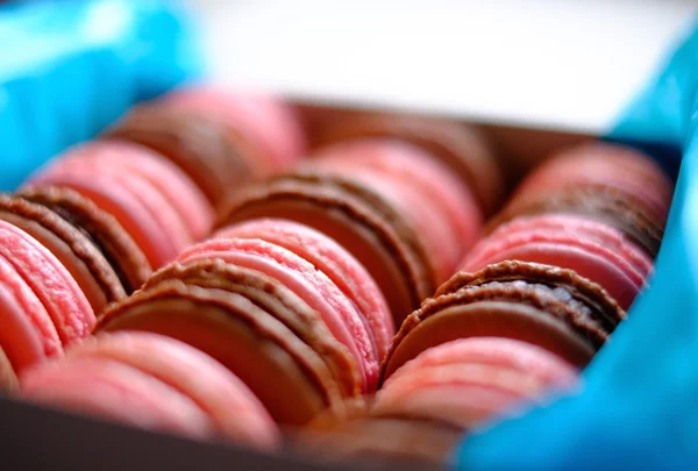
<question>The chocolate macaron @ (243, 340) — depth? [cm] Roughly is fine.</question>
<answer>21 cm</answer>
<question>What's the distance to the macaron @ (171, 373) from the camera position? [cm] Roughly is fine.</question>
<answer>20 cm</answer>
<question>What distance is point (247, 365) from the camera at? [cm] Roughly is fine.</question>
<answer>21 cm</answer>
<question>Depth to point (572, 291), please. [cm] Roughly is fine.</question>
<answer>23 cm</answer>
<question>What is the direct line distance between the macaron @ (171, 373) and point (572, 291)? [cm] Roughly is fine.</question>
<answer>8 cm</answer>
